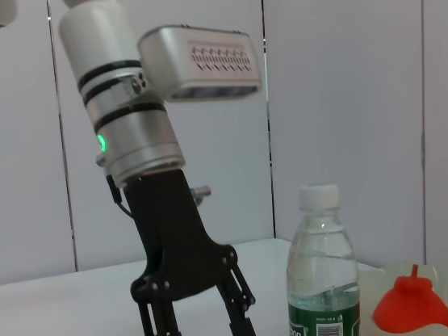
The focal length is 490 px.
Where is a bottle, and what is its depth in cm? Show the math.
Location: (321, 266)
Endpoints: (287, 288), (357, 285)
Apparent span = sqrt((357 - 287)^2 + (288 - 285)^2) = 70 px
Actual span: about 5.6 cm
Depth = focal length * actual span / apparent span = 490 * 5.6 / 70 = 39.2 cm
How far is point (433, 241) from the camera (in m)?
0.70
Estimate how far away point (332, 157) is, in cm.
85.7
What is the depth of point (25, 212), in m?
0.83
